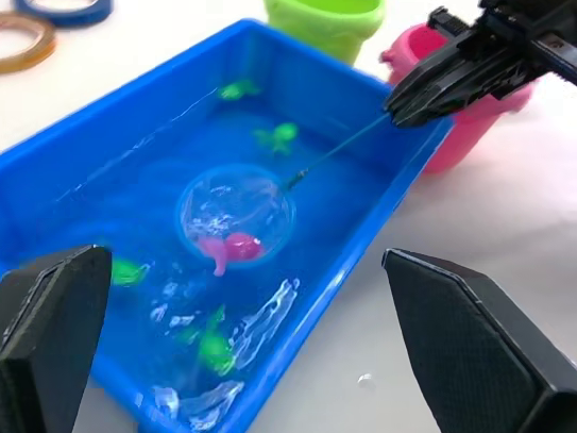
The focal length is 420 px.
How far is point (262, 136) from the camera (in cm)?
36.4
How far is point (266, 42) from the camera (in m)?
0.35
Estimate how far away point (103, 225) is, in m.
0.28
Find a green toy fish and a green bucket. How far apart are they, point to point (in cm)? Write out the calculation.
Green toy fish: at (278, 139), depth ≈ 36.2 cm
Green bucket: at (333, 16), depth ≈ 35.8 cm
Difference in the image plane ≈ 11.6 cm
Depth difference = 36.2 − 35.8 = 0.4 cm
Distance = √(difference in the image plane² + depth difference²) = √(11.6² + 0.4²) = 11.6 cm
